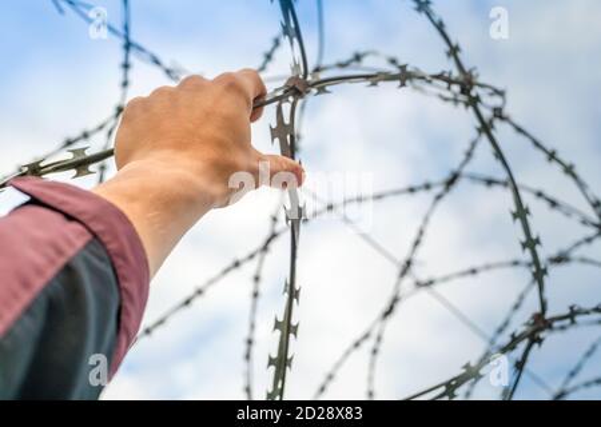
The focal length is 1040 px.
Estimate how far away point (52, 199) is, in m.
0.727
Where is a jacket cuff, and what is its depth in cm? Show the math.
Position in the image: (111, 240)
Edges: (55, 182), (140, 320)
Size in the image = sqrt((140 - 55)**2 + (320 - 182)**2) = 162 px
Actual size ~ 11.5 cm
Depth = focal length * actual size / size in the image = 1040 * 11.5 / 162 = 73.8 cm
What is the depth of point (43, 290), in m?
0.670
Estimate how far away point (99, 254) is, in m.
0.717
